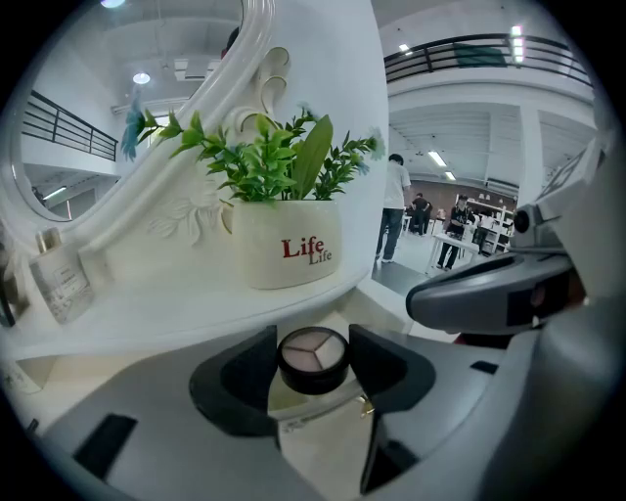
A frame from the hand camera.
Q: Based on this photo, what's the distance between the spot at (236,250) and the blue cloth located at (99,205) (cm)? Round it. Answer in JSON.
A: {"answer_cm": null}
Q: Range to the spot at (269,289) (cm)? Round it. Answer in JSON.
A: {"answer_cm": 13}
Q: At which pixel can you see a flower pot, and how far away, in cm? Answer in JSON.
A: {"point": [286, 245], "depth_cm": 12}
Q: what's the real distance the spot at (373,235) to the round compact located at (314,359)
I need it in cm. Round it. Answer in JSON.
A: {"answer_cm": 45}
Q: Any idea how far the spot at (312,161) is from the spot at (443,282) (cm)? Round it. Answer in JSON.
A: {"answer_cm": 15}
